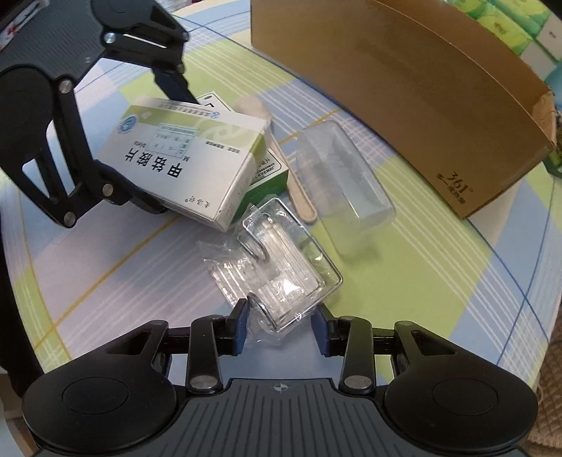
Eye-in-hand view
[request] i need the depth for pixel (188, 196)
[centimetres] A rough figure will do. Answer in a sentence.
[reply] The z-distance from the camera to pixel (188, 196) is 14 centimetres.
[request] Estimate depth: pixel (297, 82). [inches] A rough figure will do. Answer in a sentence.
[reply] Pixel (297, 82) has a depth from the camera of 10 inches.
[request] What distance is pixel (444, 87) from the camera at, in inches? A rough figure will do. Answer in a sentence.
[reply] From where the picture was taken, pixel (444, 87) is about 6 inches away.
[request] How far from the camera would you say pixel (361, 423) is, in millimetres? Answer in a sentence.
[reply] Along the camera's viewing axis, pixel (361, 423) is 42 millimetres out.
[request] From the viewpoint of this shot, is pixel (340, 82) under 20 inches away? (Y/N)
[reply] Y
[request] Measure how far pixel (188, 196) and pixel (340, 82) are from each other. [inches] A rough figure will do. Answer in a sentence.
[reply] The distance from pixel (188, 196) to pixel (340, 82) is 8 inches.
